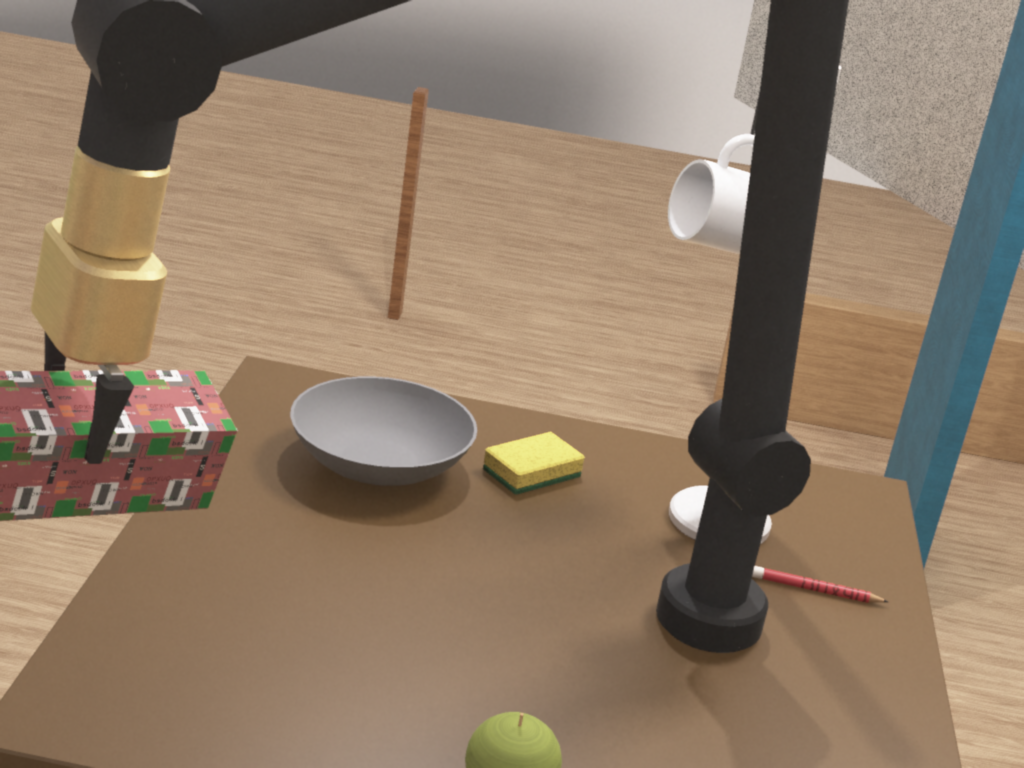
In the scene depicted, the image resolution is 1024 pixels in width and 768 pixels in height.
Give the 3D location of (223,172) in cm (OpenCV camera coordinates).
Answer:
(-92.4, -67.7, 489.8)

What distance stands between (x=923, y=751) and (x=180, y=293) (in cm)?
310.4

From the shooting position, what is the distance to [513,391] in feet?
12.47

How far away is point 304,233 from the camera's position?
4.53 meters

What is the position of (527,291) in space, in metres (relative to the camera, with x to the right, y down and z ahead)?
(0.044, -0.265, 4.379)

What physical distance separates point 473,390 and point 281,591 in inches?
97.72

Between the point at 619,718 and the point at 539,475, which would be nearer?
the point at 619,718

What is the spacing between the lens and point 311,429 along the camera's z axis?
4.962ft

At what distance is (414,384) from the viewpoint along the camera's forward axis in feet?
5.16

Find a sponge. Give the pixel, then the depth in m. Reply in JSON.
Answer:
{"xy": [533, 463], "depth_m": 1.506}

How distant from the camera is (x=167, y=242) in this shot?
170.43 inches

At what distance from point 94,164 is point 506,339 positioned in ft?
10.40

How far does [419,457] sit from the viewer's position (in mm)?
1527

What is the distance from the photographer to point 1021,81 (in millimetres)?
2821

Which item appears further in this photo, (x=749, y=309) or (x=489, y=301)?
(x=489, y=301)

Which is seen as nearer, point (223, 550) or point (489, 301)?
point (223, 550)

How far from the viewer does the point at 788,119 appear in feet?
3.62

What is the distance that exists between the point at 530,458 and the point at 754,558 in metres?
0.30
